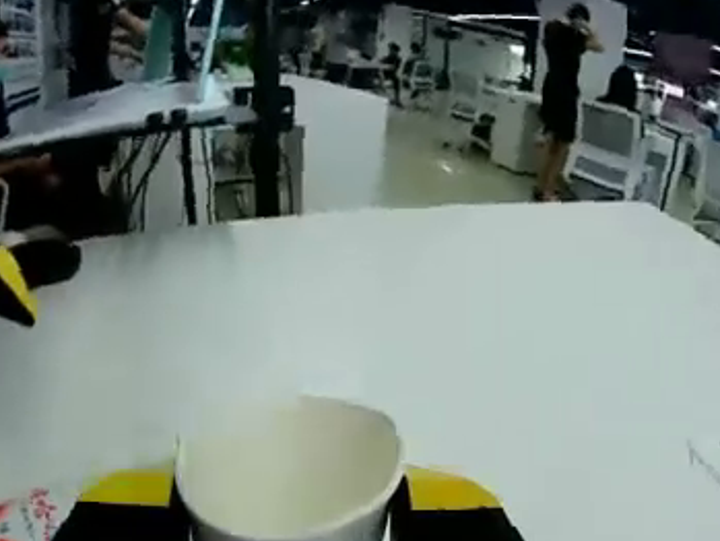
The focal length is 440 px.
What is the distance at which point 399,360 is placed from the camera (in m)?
0.314

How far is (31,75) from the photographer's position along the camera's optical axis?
8.309 feet

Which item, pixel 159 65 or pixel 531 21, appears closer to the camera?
pixel 159 65

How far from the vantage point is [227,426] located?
100mm

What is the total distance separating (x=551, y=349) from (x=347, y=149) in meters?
1.651

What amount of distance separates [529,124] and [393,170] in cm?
129.1

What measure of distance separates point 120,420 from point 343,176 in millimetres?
1757

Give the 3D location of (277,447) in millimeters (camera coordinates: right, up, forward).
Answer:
(-18, -41, 95)

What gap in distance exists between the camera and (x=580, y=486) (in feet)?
0.714

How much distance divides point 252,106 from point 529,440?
501mm

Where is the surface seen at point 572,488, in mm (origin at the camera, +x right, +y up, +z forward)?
(133, -126, 217)

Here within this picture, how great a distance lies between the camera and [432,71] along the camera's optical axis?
4.956 metres

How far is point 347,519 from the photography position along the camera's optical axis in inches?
3.07

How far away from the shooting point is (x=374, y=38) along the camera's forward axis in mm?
4808

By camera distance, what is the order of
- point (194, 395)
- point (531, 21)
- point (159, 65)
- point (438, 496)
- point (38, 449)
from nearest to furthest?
point (438, 496)
point (38, 449)
point (194, 395)
point (159, 65)
point (531, 21)

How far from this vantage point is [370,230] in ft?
1.704

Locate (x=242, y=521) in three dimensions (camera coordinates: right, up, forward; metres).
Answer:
(-0.021, -0.049, 0.073)

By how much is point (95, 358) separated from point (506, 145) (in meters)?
3.870

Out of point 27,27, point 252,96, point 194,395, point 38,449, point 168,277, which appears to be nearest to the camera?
point 38,449

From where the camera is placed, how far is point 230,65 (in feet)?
8.244

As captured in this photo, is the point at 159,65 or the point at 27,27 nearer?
the point at 159,65

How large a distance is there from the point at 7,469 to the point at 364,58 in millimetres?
5466

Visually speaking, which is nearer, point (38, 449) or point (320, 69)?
point (38, 449)
